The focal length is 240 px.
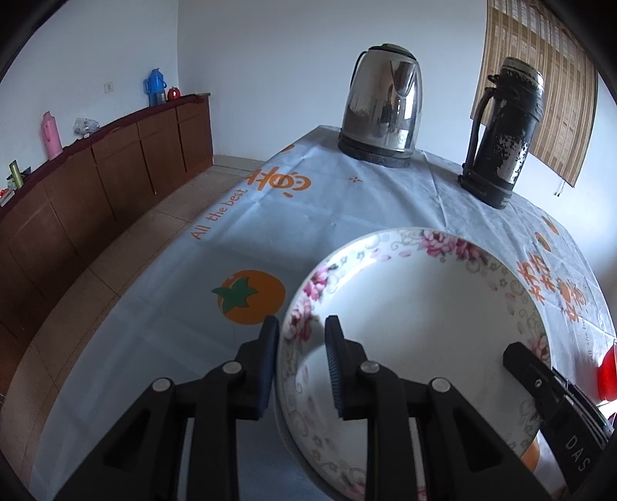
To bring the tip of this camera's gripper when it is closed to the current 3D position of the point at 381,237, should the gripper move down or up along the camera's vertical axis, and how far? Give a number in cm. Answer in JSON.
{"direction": "up", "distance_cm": 5.1}

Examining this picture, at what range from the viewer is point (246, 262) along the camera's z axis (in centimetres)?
20.6

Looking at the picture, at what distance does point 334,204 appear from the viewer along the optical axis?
0.929 feet

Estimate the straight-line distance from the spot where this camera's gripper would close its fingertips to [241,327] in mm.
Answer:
55

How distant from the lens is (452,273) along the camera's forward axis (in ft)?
0.501

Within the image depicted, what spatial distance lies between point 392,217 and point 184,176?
6.964ft

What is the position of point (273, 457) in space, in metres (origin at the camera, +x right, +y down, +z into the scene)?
(-0.017, 0.113, 0.103)

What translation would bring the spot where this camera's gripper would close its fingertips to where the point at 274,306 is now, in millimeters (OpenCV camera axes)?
(-21, -2, 47)

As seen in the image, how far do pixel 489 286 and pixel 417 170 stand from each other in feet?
1.144

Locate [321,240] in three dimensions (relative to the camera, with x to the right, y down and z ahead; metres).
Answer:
(0.019, -0.023, 0.235)

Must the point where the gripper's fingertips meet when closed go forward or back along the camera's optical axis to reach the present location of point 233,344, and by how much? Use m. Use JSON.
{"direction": "forward", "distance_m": 0.022}

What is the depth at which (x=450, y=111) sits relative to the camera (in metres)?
1.118

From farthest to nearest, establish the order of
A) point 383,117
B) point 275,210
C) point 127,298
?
1. point 383,117
2. point 275,210
3. point 127,298

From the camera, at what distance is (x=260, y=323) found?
16.6cm

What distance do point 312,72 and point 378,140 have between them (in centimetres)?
149.1

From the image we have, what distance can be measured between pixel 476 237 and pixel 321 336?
0.941 feet

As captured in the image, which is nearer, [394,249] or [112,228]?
[394,249]

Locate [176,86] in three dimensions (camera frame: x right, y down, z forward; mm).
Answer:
(-1241, -1753, 1598)

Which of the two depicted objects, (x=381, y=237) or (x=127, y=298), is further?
(x=127, y=298)

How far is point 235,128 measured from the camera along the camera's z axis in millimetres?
1844

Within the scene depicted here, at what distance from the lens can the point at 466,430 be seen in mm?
45

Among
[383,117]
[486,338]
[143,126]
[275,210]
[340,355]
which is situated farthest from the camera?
[143,126]

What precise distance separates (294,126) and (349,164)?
1599 millimetres

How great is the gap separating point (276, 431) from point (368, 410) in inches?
3.24

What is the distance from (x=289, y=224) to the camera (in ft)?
0.818

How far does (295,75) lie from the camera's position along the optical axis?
1.355m

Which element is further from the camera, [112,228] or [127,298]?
[112,228]
